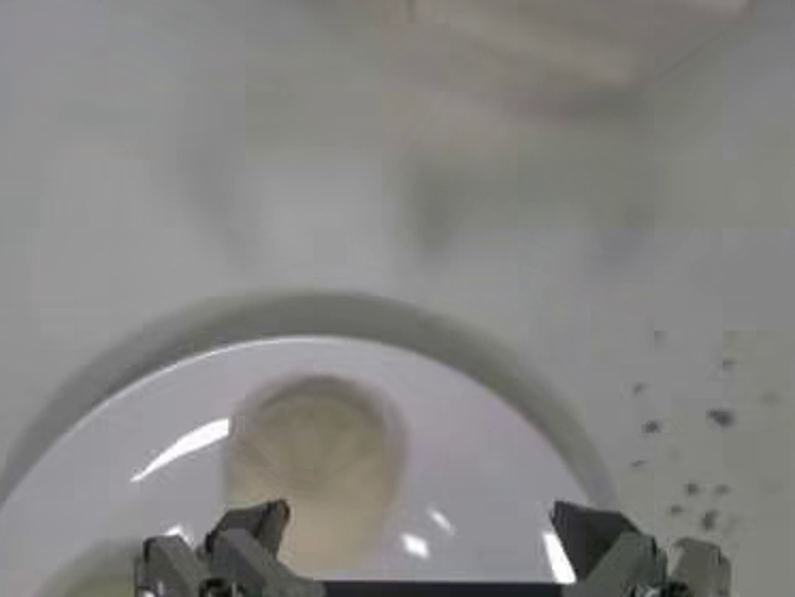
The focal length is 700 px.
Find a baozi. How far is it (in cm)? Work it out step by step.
Position in the image: (312, 444)
Opposite edges: (250, 402), (381, 527)
Size in pixels = √((381 − 250)² + (527 − 402)²) = 181 px
Real size ≈ 8.8 cm
Depth = focal length × real size / size in pixels = 700 × 8.8 / 181 = 34.0 cm
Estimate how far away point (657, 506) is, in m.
0.363
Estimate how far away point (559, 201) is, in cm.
36.3
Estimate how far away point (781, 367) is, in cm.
37.4
